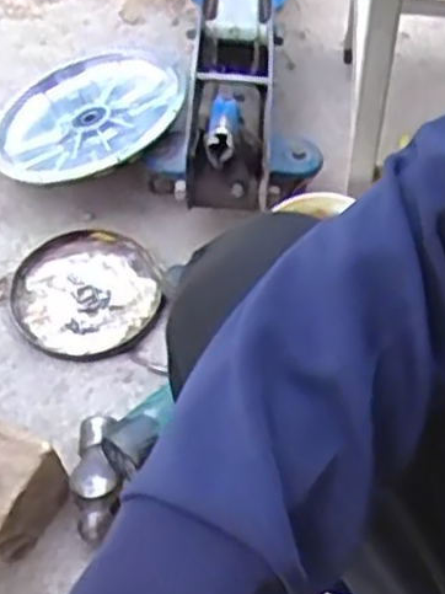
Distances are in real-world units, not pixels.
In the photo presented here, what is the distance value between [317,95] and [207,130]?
239 millimetres

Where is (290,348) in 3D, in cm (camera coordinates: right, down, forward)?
(2.5, 1.9, 33.9)

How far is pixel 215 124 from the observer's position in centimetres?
87.5

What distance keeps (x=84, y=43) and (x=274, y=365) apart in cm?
86.1

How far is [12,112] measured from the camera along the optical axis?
1.041 metres

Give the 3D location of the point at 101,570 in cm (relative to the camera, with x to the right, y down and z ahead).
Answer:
(-4.1, 9.4, 31.3)

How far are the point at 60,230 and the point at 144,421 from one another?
0.283m

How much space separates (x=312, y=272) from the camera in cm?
35.5

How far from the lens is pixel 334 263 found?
1.158 feet

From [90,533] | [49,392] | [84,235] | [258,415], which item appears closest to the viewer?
[258,415]

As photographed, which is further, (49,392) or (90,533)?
(49,392)

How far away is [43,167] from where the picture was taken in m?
0.948

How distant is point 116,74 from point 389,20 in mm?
415

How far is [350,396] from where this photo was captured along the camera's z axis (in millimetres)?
334

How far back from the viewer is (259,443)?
1.051 ft

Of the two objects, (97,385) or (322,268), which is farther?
(97,385)

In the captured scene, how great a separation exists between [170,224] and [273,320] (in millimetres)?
594

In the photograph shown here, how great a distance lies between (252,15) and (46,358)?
0.417 m

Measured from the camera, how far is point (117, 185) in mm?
941

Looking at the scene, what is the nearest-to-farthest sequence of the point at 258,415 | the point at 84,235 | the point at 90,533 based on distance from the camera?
the point at 258,415 → the point at 90,533 → the point at 84,235

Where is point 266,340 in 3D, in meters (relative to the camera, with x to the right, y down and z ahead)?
(0.016, 0.016, 0.343)

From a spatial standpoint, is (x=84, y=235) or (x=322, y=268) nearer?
(x=322, y=268)

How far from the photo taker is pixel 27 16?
1.160m
